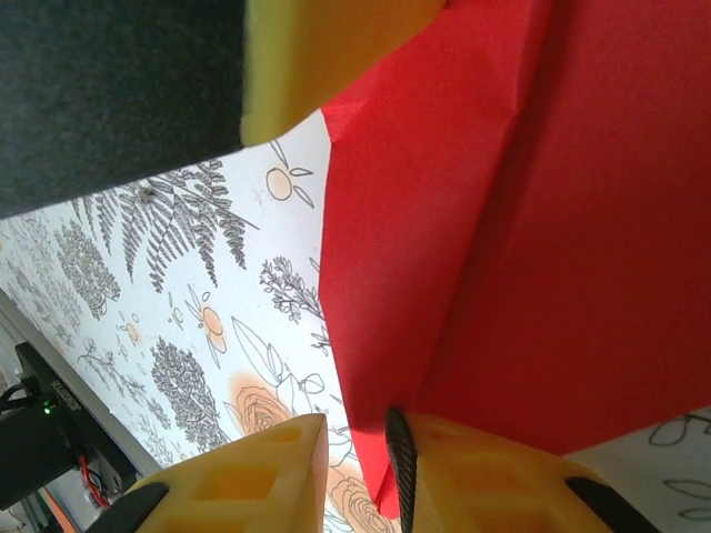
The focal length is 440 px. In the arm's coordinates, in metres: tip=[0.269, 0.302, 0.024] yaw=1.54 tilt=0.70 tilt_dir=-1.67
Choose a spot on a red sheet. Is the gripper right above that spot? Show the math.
Red sheet: pixel (517, 260)
Going straight down, the gripper lands at: (390, 407)
Gap right in the picture ≈ 0.023 m
Gap up in the picture ≈ 0.043 m
Picture right, in the arm's axes = (cos(yaw), sin(yaw)) = (cos(1.54), sin(1.54)) = (0.031, 1.000)
Picture up, in the arm's axes = (-sin(yaw), cos(yaw)) = (-1.000, 0.031)
Move = gap right * picture right + gap up * picture up = 0.023 * (0.031, 1.000) + 0.043 * (-1.000, 0.031) = (-0.042, 0.024) m
Target = tip + move = (0.269, 0.302) + (-0.042, 0.024) = (0.227, 0.326) m
Length of the move = sqrt((-0.042)^2 + 0.024^2) = 0.048 m
Lined up (within 0.02 m)? 0.048 >= 0.02, so no
